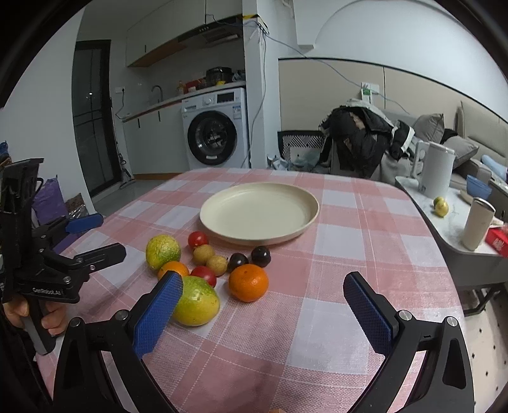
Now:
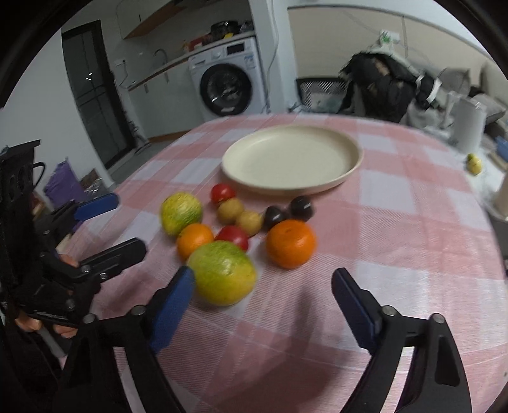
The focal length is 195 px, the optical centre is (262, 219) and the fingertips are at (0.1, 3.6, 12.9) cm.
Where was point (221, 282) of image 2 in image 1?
[192, 305]
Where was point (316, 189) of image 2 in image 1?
[276, 240]
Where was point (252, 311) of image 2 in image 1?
[215, 333]
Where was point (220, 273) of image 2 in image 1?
[191, 298]
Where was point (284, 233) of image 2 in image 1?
[242, 274]
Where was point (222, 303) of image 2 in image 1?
[190, 323]
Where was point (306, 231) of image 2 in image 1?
[260, 273]
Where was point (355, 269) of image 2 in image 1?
[302, 304]
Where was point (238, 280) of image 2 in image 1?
[205, 305]
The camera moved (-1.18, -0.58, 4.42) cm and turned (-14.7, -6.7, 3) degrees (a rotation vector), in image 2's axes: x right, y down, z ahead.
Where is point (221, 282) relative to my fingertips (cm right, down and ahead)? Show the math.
Same point in image 1: (192, 305)
Lens distortion: too large to triangulate
Depth by eye ~ 11.9 cm
Right of the camera ~ -2.6 cm
Down from the camera ~ 4.1 cm
From the fingertips = (right, down, depth) - fingertips = (-2.6, 4.1, 11.9) - (0.1, 3.6, 12.9) = (-2.7, 0.5, -1.0) cm
Between the fingers? maybe
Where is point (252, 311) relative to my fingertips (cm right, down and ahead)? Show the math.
Same point in image 1: (215, 333)
Lens distortion: too large to triangulate
Depth by eye ~ 13.5 cm
Right of the camera ~ -0.7 cm
Down from the camera ~ 7.0 cm
From the fingertips = (right, down, depth) - fingertips = (-0.7, 7.0, 13.5) - (0.1, 3.6, 12.9) = (-0.8, 3.4, 0.6) cm
Between the fingers? no
